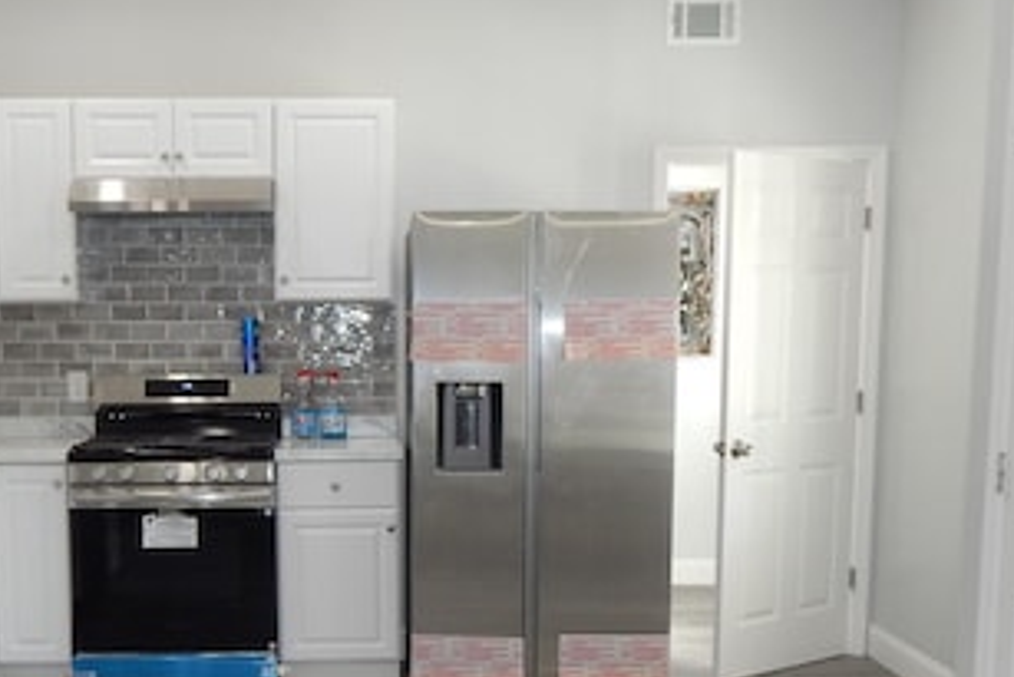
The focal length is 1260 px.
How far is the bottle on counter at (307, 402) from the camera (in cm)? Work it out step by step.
Edge pixels: (305, 364), (305, 441)
Real span ≈ 32.3 cm
Span in pixels = 441 - 364 = 77 px
Distance from the camera = focal length × real span / span in pixels = 1260 × 32.3 / 77 = 528.5 cm
